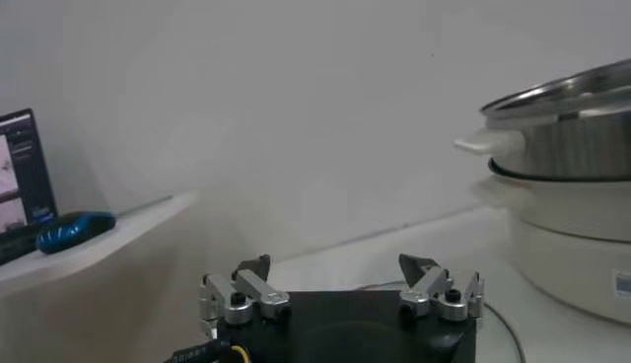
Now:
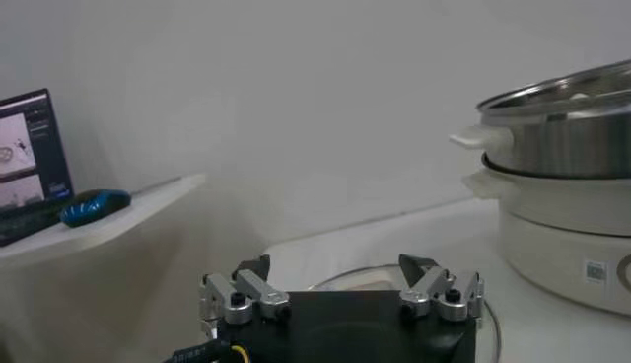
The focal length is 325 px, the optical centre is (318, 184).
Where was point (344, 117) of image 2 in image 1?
[340, 128]
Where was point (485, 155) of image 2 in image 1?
[492, 161]
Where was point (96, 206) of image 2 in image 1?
[75, 230]
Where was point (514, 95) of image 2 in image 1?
[519, 96]
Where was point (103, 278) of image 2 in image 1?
[92, 305]
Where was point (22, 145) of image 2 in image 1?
[5, 168]
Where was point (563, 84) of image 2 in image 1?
[569, 84]
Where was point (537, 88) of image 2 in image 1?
[543, 89]
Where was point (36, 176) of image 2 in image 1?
[19, 199]
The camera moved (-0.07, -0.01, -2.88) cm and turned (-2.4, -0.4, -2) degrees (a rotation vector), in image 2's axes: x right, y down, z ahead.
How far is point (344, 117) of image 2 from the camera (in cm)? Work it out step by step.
In image 1: (340, 128)
Lens distortion: small
Without the rotation = (340, 128) rotated by (2.4, 0.4, 2) degrees = (345, 115)
Parallax in y = 115 - 117 = -2 px, too small to triangulate
Estimated depth: about 68.3 cm
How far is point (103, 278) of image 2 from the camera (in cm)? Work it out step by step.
In image 1: (92, 305)
Lens distortion: small
Without the rotation = (92, 305) rotated by (2.4, 0.4, 2) degrees = (95, 281)
Parallax in x = 95 - 103 = -8 px, too small to triangulate
Estimated depth: about 82.3 cm
